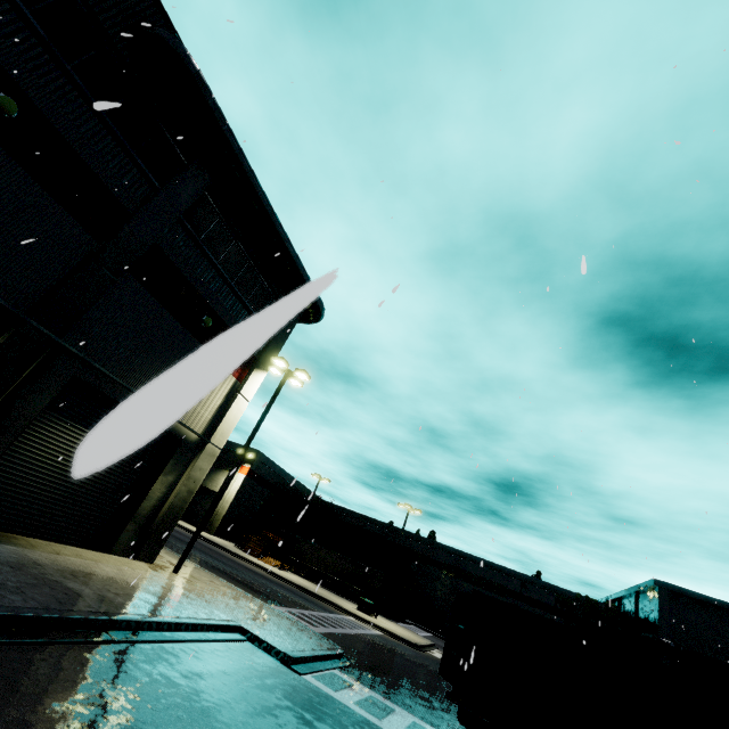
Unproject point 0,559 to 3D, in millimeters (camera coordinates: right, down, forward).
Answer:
(-8058, 4325, 8070)

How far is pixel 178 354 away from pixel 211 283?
3.24 metres

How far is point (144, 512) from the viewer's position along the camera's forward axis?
13883mm

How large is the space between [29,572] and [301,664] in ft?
25.1

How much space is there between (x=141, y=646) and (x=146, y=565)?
7.00 m

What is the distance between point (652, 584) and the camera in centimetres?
4600

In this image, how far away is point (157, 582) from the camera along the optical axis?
39.3ft

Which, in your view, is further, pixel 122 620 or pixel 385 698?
pixel 385 698

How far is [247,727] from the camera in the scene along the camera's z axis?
6.46 metres

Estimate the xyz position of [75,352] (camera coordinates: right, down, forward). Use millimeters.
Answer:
(-8603, -356, 10859)

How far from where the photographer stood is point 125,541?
13.4 meters

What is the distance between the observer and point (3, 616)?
5926mm

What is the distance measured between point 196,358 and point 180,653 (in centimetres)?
1109

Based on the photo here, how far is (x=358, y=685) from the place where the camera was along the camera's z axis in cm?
1179

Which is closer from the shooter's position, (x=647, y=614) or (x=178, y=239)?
(x=178, y=239)

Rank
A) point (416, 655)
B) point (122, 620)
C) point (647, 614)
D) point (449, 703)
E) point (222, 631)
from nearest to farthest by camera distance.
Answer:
point (122, 620)
point (222, 631)
point (449, 703)
point (416, 655)
point (647, 614)

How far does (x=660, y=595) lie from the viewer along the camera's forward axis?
45.0 meters

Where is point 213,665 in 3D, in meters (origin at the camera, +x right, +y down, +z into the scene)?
(-3.45, 6.90, 8.34)

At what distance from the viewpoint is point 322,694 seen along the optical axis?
9.62 meters

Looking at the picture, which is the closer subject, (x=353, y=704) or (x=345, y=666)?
(x=353, y=704)

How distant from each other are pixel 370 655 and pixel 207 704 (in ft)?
44.1

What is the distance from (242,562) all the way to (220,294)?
26.5 m

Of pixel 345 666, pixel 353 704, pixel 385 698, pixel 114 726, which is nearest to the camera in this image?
pixel 114 726
